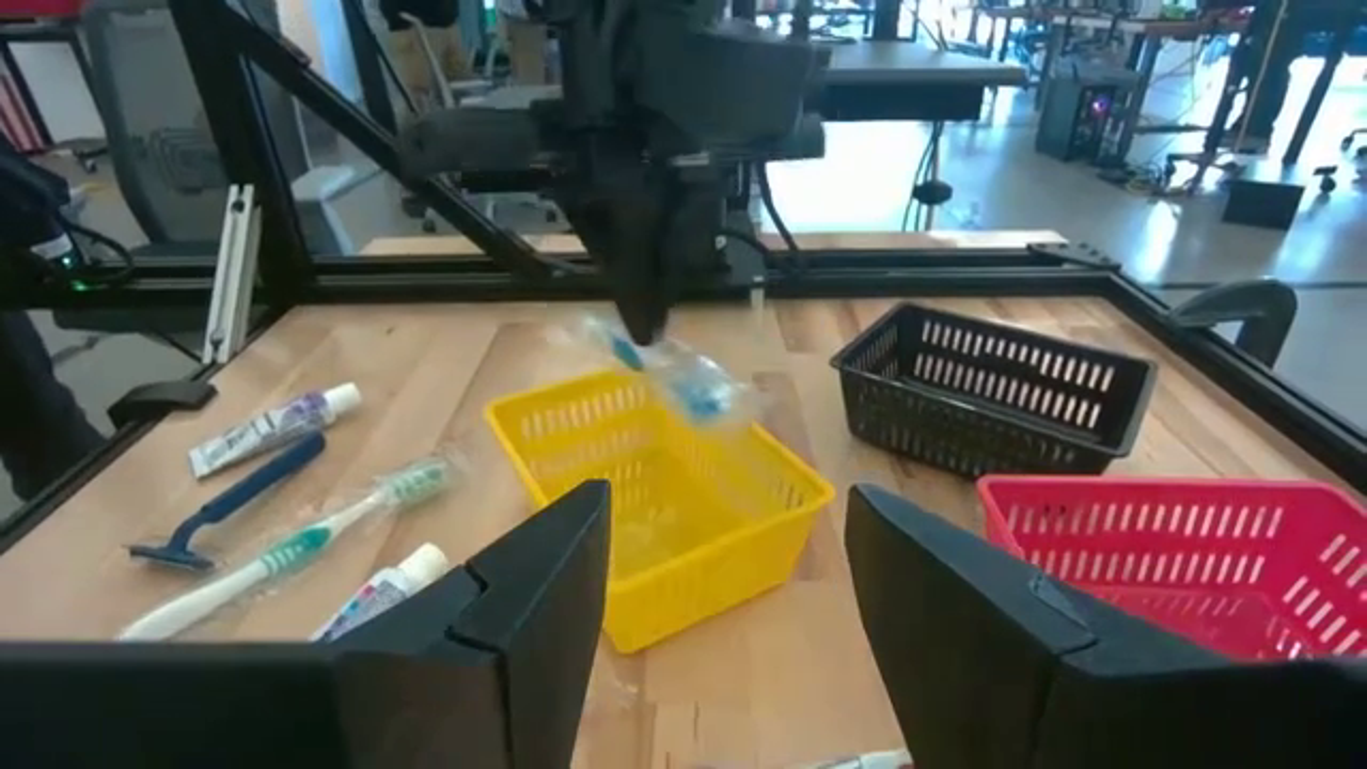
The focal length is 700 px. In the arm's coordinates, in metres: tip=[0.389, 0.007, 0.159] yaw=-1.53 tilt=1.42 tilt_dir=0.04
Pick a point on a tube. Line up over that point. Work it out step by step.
Tube: at (310, 413)
Going straight down, the gripper lands: below the image
Gap right in the image ≈ -0.246 m
Gap up in the image ≈ 0.288 m
Image right, in the arm's axes = (cos(yaw), sin(yaw)) = (cos(-1.53), sin(-1.53)) = (0.041, -0.999)
Image up, in the arm's axes = (-sin(yaw), cos(yaw)) = (0.999, 0.041)
Move = gap right × image right + gap up × image up = -0.246 × (0.041, -0.999) + 0.288 × (0.999, 0.041) = (0.278, 0.258) m
Target = tip + move = (0.389, 0.007) + (0.278, 0.258) = (0.667, 0.265) m
Distance to move = √(0.278² + 0.258²) = 0.379 m
Lined up to begin with (within 0.02 m)? 0.379 ≥ 0.02, so no
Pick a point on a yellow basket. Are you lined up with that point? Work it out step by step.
Yellow basket: at (718, 498)
Going straight down, the gripper lands: below the image
Gap right in the image ≈ 0.007 m
Gap up in the image ≈ 0.208 m
Image right, in the arm's axes = (cos(yaw), sin(yaw)) = (cos(-1.53), sin(-1.53)) = (0.041, -0.999)
Image up, in the arm's axes = (-sin(yaw), cos(yaw)) = (0.999, 0.041)
Move = gap right × image right + gap up × image up = 0.007 × (0.041, -0.999) + 0.208 × (0.999, 0.041) = (0.208, 0.002) m
Target = tip + move = (0.389, 0.007) + (0.208, 0.002) = (0.597, 0.009) m
Distance to move = √(0.208² + 0.002²) = 0.208 m
Lined up (within 0.02 m)? 0.208 ≥ 0.02, so no
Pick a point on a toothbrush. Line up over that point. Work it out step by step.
Toothbrush: at (415, 483)
Going straight down, the gripper lands: below the image
Gap right in the image ≈ -0.158 m
Gap up in the image ≈ 0.221 m
Image right, in the arm's axes = (cos(yaw), sin(yaw)) = (cos(-1.53), sin(-1.53)) = (0.041, -0.999)
Image up, in the arm's axes = (-sin(yaw), cos(yaw)) = (0.999, 0.041)
Move = gap right × image right + gap up × image up = -0.158 × (0.041, -0.999) + 0.221 × (0.999, 0.041) = (0.214, 0.167) m
Target = tip + move = (0.389, 0.007) + (0.214, 0.167) = (0.603, 0.174) m
Distance to move = √(0.214² + 0.167²) = 0.271 m
Lined up to begin with (within 0.02 m)? 0.271 ≥ 0.02, so no
